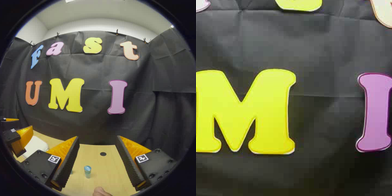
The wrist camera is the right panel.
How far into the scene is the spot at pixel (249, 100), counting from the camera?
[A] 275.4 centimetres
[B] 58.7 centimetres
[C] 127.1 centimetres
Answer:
B
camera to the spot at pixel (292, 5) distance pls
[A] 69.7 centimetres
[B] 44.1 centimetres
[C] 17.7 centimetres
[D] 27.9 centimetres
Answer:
A
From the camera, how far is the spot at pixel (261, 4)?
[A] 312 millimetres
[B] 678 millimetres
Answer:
B
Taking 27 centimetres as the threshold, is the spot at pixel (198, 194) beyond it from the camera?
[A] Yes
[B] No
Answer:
A
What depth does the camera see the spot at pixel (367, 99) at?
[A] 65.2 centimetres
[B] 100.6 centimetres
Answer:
A
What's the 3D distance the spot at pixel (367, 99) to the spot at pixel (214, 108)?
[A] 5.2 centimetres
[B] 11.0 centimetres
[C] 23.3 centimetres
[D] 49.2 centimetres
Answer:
D
